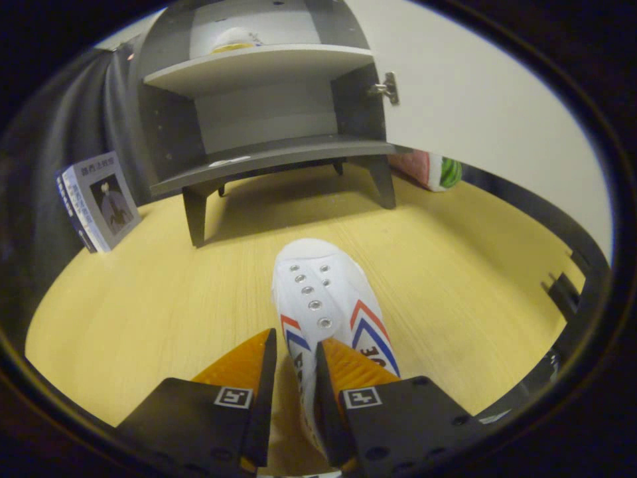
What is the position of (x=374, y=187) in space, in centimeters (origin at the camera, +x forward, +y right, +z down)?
(45.0, 12.3, -12.8)

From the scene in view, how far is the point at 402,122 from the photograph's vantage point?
9.38 inches

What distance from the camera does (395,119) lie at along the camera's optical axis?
24.8 centimetres

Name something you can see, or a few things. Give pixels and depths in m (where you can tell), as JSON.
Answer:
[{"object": "yellow wooden floor", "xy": [149, 305], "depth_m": 0.207}, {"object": "white shoe", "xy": [322, 285]}, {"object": "book", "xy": [99, 199]}, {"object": "grey shoe cabinet", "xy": [262, 156], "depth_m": 0.257}]

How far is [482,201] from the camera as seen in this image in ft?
1.258

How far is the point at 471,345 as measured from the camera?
0.140 meters

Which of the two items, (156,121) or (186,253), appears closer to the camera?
(156,121)

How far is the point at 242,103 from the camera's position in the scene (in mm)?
397

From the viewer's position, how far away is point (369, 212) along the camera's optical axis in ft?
1.167

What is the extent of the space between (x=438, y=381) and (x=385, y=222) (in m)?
0.261

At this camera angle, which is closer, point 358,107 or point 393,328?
point 393,328

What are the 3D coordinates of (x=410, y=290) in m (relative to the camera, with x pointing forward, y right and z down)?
(0.210, 0.098, 0.061)

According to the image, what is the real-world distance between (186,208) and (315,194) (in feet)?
0.823

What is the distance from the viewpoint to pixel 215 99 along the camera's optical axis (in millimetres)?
367

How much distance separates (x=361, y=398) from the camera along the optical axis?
0.060 meters

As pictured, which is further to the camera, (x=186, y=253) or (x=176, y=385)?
(x=186, y=253)

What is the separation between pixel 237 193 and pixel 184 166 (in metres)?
0.198

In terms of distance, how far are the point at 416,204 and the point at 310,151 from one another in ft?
0.761
